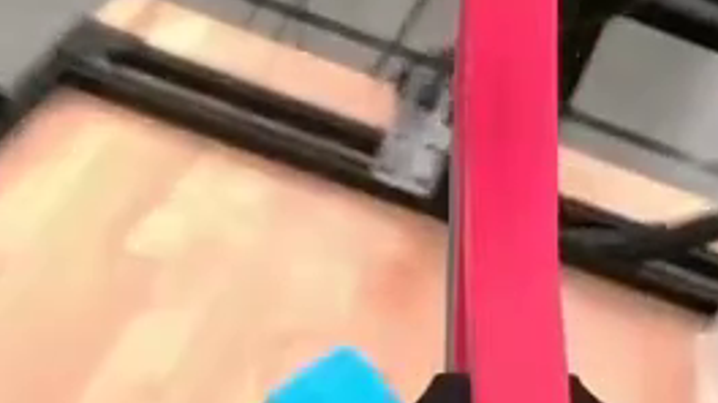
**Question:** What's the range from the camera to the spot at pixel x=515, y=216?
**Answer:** 3.6 inches.

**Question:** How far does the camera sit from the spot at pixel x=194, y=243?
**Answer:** 26.6 inches.

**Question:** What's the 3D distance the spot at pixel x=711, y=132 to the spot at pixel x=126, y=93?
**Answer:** 96.3 inches.

